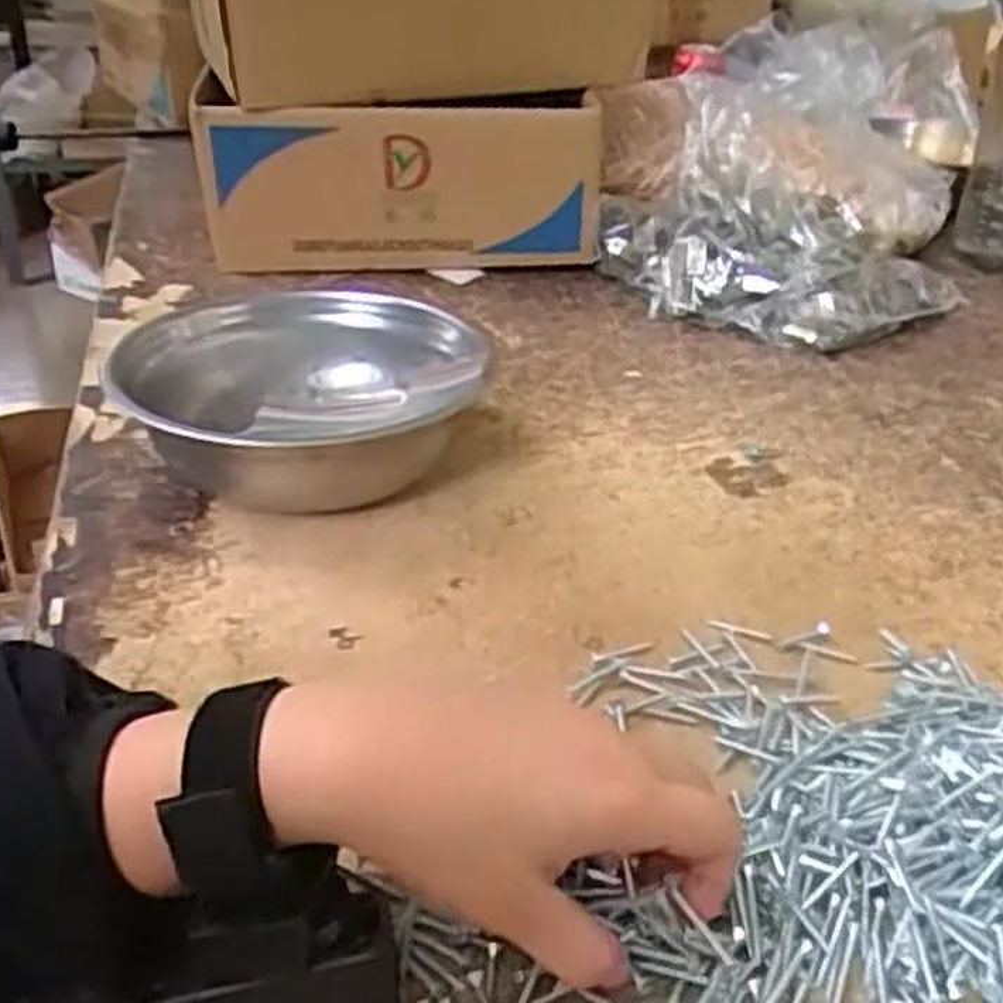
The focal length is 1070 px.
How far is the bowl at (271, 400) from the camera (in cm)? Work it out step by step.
Edge pixels: (99, 375), (489, 375)
Real size ≈ 21.4 cm
Size in pixels = 489 - 99 = 390 px
Depth = focal length · real size / size in pixels = 1070 · 21.4 / 390 = 58.7 cm
